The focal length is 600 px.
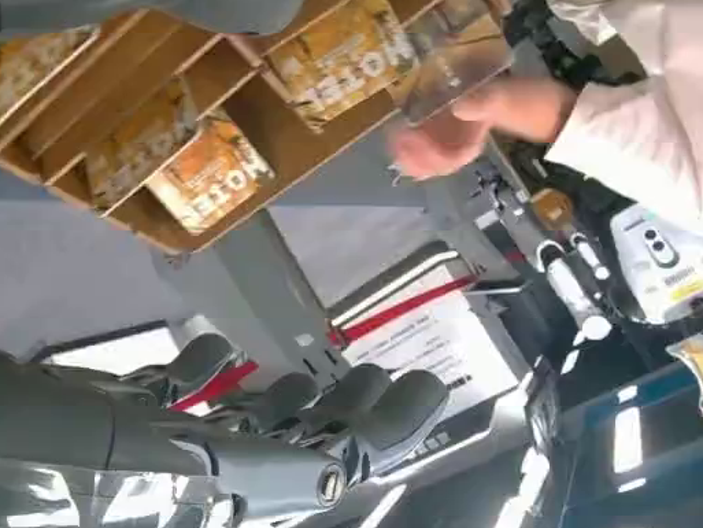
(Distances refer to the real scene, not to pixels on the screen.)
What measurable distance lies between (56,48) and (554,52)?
220.7cm

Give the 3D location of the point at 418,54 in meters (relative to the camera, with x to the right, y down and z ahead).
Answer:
(0.031, -0.098, 0.283)

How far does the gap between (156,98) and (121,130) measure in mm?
22

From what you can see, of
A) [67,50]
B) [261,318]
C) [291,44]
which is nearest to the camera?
[67,50]

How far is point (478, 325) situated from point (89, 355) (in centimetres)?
451.4

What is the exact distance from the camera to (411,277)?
6.533 m

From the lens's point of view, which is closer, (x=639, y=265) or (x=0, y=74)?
(x=0, y=74)

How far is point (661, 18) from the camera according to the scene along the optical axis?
876 millimetres

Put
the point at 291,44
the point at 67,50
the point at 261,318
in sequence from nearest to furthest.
the point at 67,50 < the point at 291,44 < the point at 261,318

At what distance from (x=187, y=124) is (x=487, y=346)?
6.847 m

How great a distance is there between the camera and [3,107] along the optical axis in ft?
0.615

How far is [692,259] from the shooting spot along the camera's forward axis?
5.915 feet

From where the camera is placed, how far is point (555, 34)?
2.118m

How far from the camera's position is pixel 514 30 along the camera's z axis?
7.380 ft

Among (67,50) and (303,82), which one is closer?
(67,50)

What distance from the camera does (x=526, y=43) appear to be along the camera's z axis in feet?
7.419

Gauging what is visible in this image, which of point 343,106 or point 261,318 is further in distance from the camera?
point 261,318

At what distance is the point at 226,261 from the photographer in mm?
1390

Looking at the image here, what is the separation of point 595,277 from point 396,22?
190.8 centimetres

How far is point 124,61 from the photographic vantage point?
238 mm

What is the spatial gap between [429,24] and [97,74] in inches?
5.89

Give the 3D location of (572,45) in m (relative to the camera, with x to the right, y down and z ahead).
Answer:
(0.747, -0.742, 2.100)

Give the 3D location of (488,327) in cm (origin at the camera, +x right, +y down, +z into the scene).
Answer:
(153.9, 72.2, 687.1)
